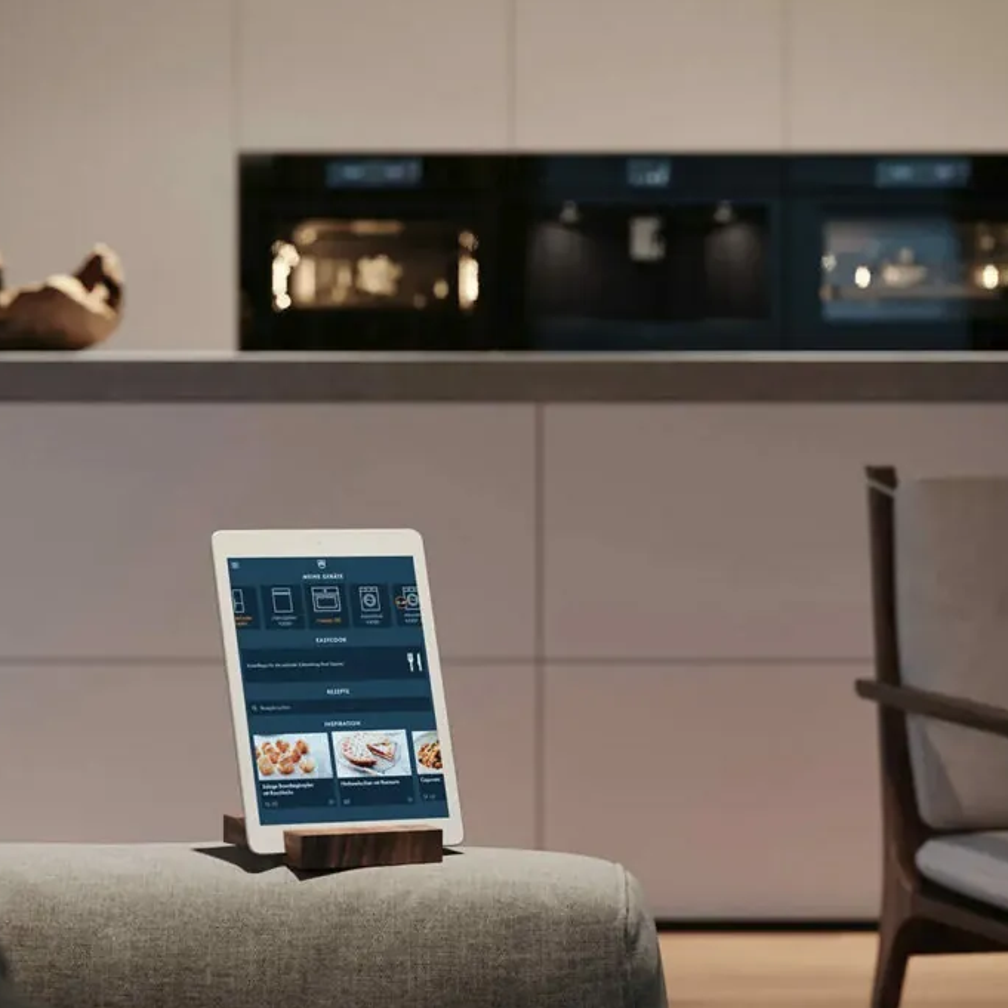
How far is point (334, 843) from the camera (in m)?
1.227
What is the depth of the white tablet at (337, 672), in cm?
134.7
